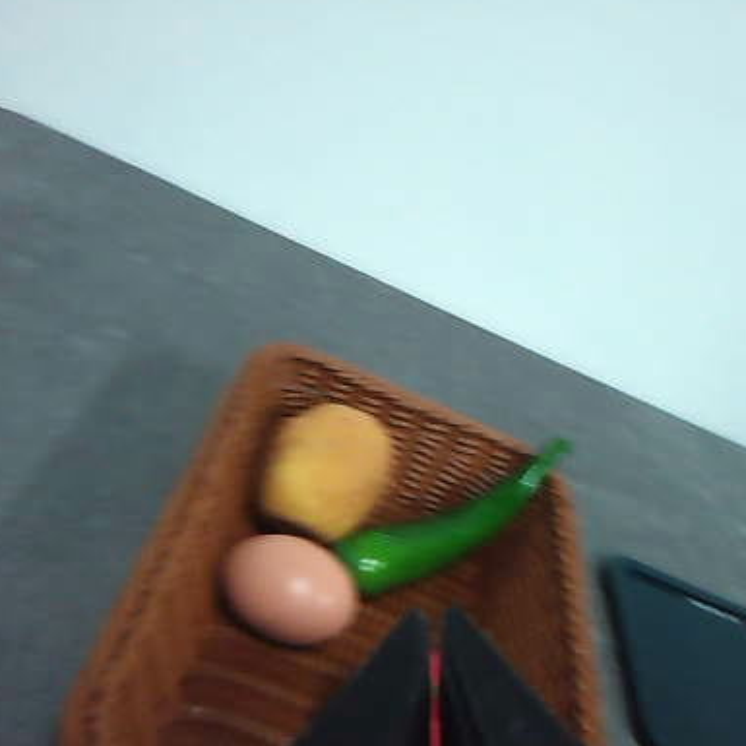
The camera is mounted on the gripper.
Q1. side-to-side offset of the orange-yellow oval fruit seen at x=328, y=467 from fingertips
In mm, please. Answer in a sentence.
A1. The left/right displacement of the orange-yellow oval fruit seen at x=328, y=467 relative to the tool tip is 51 millimetres to the left.

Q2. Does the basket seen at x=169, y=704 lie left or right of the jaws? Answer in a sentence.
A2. From the hand's current position, the basket seen at x=169, y=704 is to the left.

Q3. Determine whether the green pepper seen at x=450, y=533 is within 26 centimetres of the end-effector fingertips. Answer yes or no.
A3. No

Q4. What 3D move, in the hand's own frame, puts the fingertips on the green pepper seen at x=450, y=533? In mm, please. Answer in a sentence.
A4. In the gripper's own frame, the offset from the fingertips to the green pepper seen at x=450, y=533 is 7 millimetres to the right, 141 millimetres down and 299 millimetres forward.

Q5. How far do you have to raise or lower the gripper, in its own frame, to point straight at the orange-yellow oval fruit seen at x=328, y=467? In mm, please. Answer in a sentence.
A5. The up/down offset of the orange-yellow oval fruit seen at x=328, y=467 from the tool axis, in the gripper's own frame, is 92 millimetres down.

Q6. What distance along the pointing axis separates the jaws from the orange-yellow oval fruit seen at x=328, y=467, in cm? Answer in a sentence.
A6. The forward offset of the orange-yellow oval fruit seen at x=328, y=467 from the gripper's fingertips along the gripper's pointing direction is 27.2 centimetres.

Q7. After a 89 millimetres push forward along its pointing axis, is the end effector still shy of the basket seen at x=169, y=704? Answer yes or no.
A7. Yes

